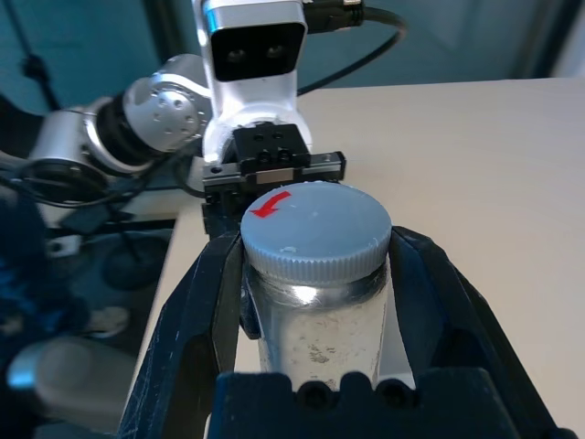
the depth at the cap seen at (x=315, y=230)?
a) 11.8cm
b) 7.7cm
a)
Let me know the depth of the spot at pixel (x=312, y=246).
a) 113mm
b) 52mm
a)
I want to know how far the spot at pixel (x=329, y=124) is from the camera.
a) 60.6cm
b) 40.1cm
a)
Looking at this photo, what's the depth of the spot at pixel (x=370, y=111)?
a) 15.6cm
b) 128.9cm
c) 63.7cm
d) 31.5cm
c)
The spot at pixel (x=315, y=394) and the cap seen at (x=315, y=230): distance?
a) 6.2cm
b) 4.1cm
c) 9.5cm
a)
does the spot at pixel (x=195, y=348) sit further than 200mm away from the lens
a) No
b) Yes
a)
